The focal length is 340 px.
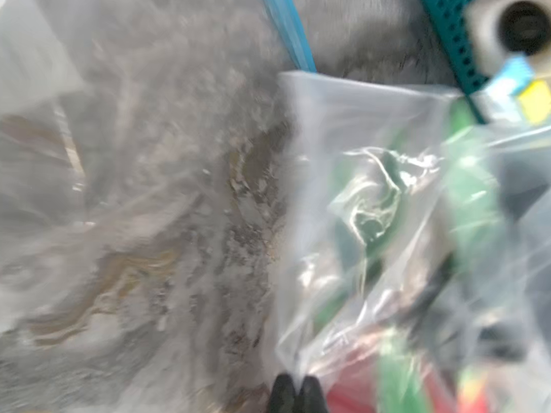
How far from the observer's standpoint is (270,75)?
0.229 m

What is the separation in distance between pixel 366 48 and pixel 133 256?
22.0 centimetres

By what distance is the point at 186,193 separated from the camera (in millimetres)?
203

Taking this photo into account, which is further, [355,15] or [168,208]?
[355,15]

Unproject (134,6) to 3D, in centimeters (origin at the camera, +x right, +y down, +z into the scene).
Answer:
(-7.8, -10.4, 19.6)

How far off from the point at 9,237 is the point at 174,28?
0.133 m

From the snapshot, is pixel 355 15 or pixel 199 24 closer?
pixel 199 24

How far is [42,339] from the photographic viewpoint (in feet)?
0.568

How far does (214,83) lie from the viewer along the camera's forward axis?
0.213m

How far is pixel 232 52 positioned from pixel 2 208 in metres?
0.145

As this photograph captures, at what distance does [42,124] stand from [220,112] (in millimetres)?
90

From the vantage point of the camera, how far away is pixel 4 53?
0.565ft

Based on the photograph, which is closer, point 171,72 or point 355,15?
point 171,72

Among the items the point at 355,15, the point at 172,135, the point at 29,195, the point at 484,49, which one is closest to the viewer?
the point at 484,49

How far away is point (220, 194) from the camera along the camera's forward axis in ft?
0.695

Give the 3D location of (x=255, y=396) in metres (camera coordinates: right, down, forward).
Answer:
(-0.012, 0.111, 0.215)

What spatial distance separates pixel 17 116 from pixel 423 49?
29.8 cm

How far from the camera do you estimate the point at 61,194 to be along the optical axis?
179 millimetres

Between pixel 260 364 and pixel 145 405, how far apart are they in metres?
0.067

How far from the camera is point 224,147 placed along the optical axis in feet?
0.703

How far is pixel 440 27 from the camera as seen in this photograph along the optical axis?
29.2 centimetres

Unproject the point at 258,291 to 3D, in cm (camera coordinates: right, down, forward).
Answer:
(-1.0, 5.1, 21.9)

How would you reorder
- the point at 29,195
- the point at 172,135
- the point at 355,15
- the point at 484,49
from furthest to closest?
the point at 355,15 > the point at 172,135 > the point at 29,195 > the point at 484,49
